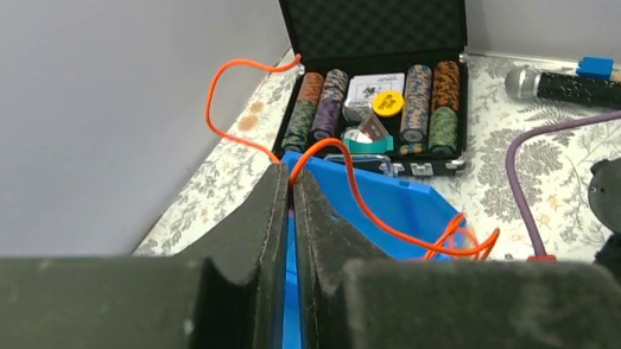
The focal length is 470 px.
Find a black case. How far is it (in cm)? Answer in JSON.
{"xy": [372, 5], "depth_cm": 76.1}
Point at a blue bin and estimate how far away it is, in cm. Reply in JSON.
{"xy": [412, 207], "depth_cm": 56.4}
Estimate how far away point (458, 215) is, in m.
0.543
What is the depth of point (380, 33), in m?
0.789
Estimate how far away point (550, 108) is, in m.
0.680
